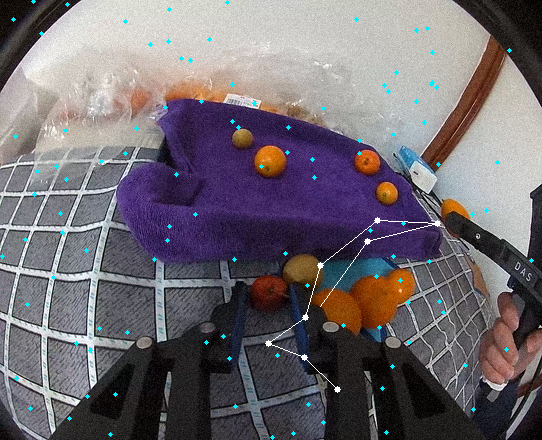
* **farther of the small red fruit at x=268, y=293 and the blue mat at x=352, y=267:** The blue mat
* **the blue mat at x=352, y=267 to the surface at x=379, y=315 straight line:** 5.6 cm
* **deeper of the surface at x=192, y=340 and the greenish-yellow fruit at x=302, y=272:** The greenish-yellow fruit at x=302, y=272
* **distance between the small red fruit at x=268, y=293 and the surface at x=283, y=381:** 5.6 cm
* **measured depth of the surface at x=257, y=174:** 20.0 cm
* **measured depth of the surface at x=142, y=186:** 10.3 cm
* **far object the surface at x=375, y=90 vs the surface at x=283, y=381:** The surface at x=375, y=90
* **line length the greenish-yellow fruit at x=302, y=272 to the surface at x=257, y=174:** 11.5 cm
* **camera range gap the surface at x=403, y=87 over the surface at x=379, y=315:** 23.3 cm
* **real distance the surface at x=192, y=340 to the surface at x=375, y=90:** 57.3 cm
